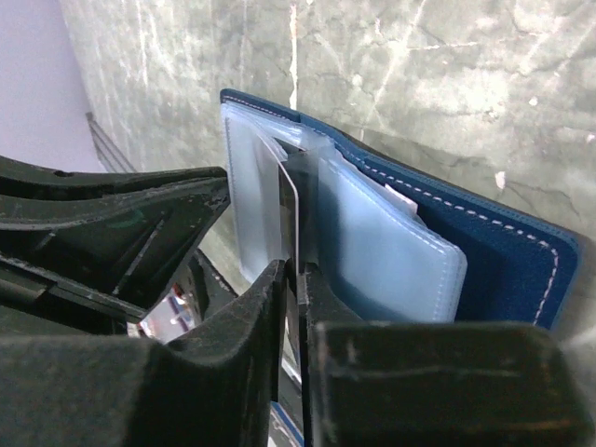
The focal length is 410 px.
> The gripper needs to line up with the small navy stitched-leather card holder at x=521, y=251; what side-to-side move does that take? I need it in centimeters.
5.3 to the right
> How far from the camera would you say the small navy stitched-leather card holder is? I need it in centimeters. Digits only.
9.0
